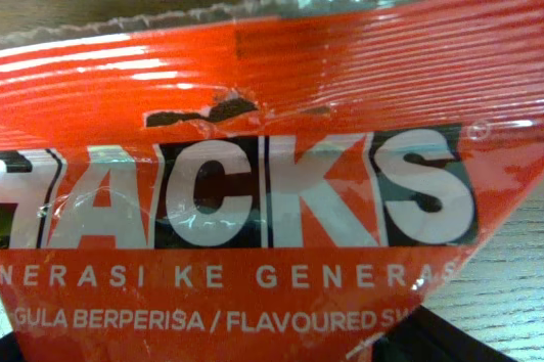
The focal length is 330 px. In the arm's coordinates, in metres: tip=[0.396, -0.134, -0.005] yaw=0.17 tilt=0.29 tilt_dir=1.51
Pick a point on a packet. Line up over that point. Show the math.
Packet: pixel (233, 172)
Going straight down, the gripper lands at: (227, 293)
Gap right in the image ≈ 0.001 m
Gap up in the image ≈ 0.038 m
Image right, in the arm's axes = (cos(yaw), sin(yaw)) = (cos(0.17), sin(0.17)) = (0.986, 0.169)
Image up, in the arm's axes = (-sin(yaw), cos(yaw)) = (-0.169, 0.986)
Move = gap right × image right + gap up × image up = 0.001 × (0.986, 0.169) + 0.038 × (-0.169, 0.986) = (-0.005, 0.038) m
New position = tip + move = (0.396, -0.134) + (-0.005, 0.038) = (0.391, -0.096) m
Distance to move = √((-0.005)² + 0.038²) = 0.038 m
Lined up to begin with (within 0.02 m)? 0.038 ≥ 0.02, so no
